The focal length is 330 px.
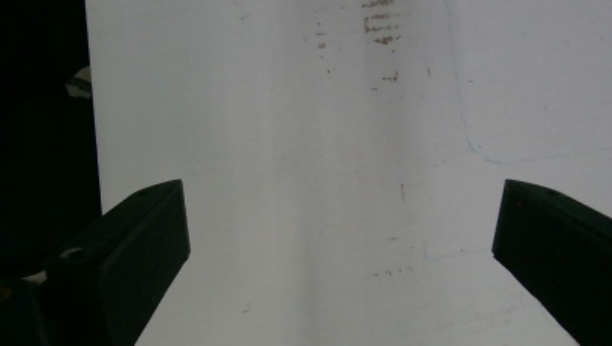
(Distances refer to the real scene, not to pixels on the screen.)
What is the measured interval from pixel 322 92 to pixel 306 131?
3.6cm

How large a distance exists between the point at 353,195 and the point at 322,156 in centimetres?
4.1

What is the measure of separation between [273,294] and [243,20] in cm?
22.5

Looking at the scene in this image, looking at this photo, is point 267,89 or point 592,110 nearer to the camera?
point 267,89

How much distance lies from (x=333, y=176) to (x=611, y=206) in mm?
257

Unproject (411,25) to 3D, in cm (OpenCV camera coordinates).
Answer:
(9.2, -12.9, 28.7)

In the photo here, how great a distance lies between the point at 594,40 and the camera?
30.3cm

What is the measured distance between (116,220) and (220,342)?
0.222 metres

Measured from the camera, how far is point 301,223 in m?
0.268

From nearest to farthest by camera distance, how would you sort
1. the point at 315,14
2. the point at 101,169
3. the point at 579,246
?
the point at 579,246 → the point at 101,169 → the point at 315,14

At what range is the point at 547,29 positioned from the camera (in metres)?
0.299

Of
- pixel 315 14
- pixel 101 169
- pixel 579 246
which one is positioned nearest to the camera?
pixel 579 246

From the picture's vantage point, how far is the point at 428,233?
0.278 m

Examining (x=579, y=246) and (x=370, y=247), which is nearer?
(x=579, y=246)

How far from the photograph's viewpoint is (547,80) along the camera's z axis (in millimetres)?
296

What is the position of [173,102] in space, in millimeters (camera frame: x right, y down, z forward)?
(-105, -56, 265)

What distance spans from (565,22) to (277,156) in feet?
0.965

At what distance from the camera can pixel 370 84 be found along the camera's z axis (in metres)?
0.280

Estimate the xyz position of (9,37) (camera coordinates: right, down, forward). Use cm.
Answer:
(-32.5, -14.9, 36.7)

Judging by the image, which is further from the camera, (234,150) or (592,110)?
(592,110)

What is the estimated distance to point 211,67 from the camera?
0.882ft

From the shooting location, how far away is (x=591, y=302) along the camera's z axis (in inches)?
2.66

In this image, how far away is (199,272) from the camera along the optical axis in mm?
259
